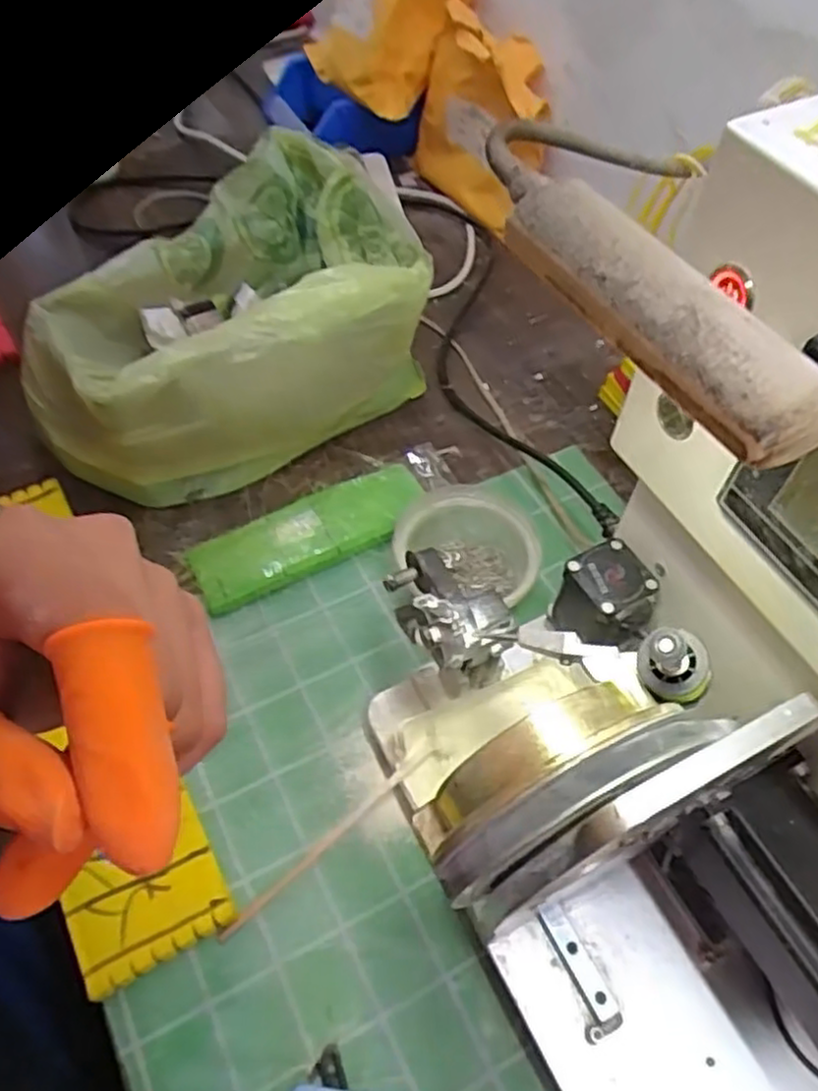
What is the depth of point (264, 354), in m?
0.523
